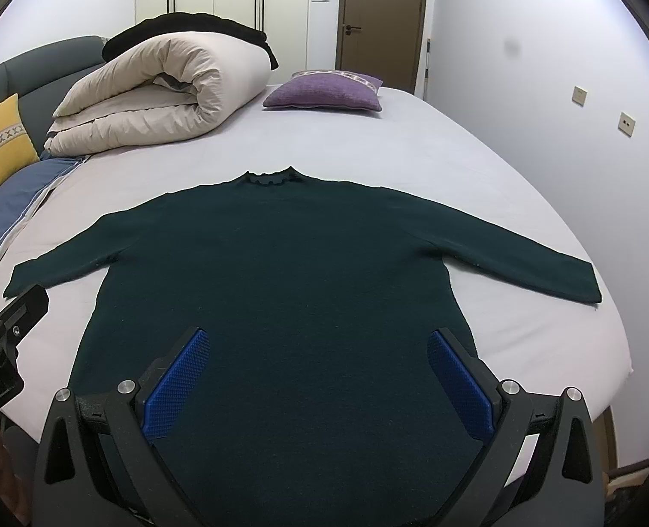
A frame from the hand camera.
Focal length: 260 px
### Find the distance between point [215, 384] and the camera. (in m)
0.226 metres

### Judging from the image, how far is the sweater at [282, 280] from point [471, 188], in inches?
20.6 inches

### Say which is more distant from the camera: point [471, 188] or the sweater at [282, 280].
point [471, 188]

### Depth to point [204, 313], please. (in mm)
283 millimetres

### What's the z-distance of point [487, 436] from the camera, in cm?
5.6 centimetres

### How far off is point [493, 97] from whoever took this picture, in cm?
131.9 centimetres

